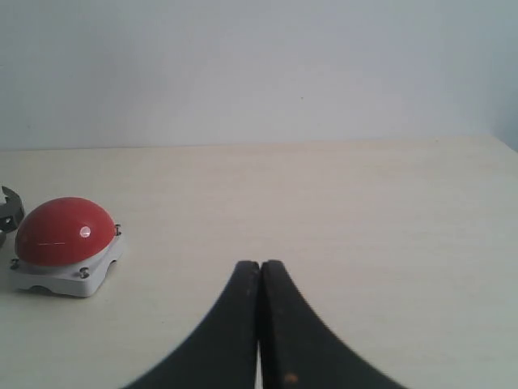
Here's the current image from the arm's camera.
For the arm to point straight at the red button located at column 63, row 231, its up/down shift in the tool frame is 11 cm down.
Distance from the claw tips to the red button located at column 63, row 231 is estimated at 32 cm.
